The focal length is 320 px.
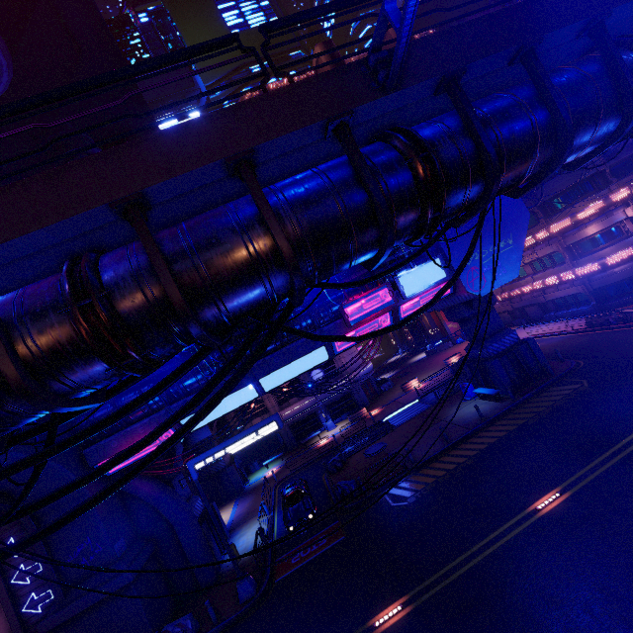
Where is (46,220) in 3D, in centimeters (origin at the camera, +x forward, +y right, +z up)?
(371, -316, 113)

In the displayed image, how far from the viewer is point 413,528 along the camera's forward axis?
1488 centimetres

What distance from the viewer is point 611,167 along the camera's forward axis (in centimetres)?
2859

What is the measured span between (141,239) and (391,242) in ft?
11.1

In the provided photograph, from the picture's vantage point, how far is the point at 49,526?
5.02 metres

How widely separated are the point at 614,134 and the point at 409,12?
480 cm

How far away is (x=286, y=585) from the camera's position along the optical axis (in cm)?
1558

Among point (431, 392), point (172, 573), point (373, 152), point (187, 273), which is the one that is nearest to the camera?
point (187, 273)

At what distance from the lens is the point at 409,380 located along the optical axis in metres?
38.3

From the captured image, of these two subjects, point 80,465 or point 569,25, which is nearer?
point 569,25

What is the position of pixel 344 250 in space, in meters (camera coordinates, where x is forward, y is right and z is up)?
(4.77, 0.43, 0.99)

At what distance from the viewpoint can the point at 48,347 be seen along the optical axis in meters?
3.84

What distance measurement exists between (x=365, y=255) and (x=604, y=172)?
3514cm

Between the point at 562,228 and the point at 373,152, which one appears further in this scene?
the point at 562,228

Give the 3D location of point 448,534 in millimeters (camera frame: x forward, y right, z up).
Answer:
(13477, 5622, -9286)

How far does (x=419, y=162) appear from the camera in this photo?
4.64 m

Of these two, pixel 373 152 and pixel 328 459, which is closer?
pixel 373 152

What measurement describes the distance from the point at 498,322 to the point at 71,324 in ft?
87.7

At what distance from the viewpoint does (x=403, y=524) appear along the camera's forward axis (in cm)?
1553

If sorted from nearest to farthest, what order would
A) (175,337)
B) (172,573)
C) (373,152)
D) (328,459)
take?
(175,337) → (373,152) → (172,573) → (328,459)

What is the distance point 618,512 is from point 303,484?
17.0 metres

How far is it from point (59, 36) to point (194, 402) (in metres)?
67.5

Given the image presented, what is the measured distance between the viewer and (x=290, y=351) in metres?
19.4
